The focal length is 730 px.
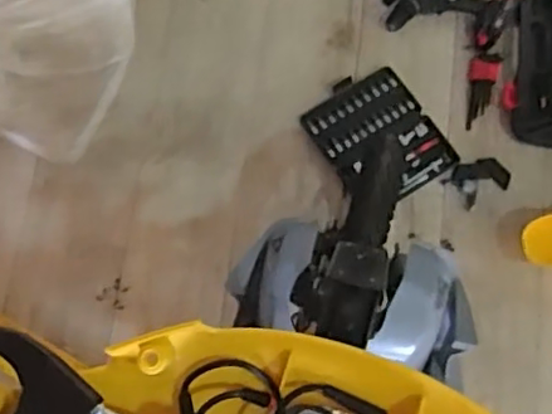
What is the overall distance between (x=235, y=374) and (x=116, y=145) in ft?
3.38

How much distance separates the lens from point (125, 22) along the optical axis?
51.89 inches

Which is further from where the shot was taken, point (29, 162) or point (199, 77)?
point (199, 77)

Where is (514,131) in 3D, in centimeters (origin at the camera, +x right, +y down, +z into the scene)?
(45.7, -14.7, 150.2)

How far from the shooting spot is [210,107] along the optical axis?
145.9 centimetres

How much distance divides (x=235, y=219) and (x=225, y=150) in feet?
0.46

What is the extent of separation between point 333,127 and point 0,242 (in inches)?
26.68

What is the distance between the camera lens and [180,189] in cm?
139.6

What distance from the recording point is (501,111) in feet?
4.94

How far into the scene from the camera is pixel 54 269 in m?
1.33

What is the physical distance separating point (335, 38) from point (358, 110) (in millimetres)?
190

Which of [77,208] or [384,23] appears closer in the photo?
[77,208]

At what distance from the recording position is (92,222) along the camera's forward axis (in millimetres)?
1353

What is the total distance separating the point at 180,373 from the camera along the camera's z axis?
0.40 m

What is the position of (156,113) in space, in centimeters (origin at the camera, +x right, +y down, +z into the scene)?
(-23.8, -18.4, 141.6)

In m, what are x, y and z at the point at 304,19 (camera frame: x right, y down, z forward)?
(0.055, -0.389, 1.540)

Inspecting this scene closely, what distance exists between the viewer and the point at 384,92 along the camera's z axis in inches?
58.34

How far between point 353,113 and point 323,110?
5.8cm

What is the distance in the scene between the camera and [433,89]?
1533 mm

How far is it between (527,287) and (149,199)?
709mm
